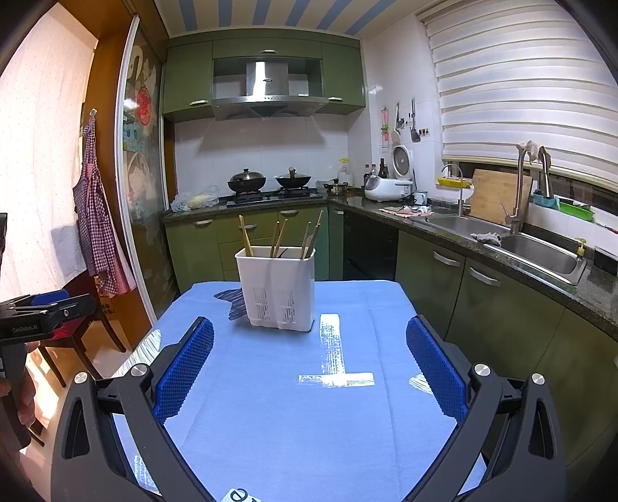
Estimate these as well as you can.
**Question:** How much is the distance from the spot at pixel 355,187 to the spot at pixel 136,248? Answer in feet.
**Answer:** About 6.5 ft.

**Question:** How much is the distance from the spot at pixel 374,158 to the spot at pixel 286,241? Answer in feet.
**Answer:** About 3.5 ft.

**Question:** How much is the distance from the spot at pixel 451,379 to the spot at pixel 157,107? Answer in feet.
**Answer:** About 7.0 ft.

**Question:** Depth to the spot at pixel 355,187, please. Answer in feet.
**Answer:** About 7.5 ft.

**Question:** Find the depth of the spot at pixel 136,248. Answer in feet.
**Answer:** About 3.6 ft.

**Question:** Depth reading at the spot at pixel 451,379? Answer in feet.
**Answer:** About 0.2 ft.

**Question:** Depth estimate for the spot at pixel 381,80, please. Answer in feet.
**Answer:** About 5.4 ft.

